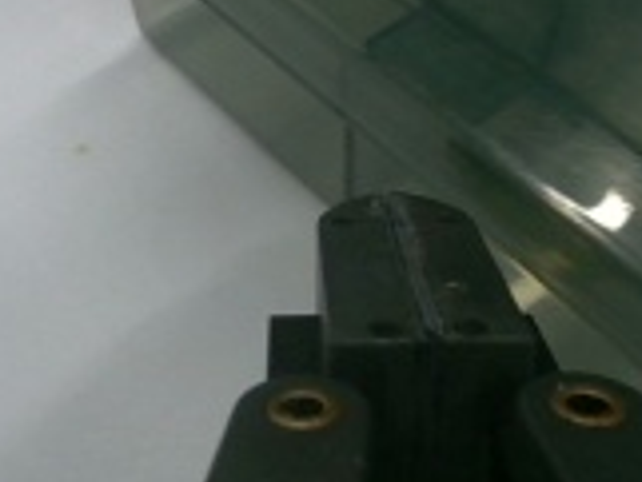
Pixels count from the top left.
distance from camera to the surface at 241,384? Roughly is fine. 13 centimeters
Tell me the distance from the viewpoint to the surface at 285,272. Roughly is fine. 14 centimeters
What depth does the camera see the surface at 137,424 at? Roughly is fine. 13 centimeters
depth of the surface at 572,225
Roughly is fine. 10 centimeters
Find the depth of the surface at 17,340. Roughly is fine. 14 centimeters
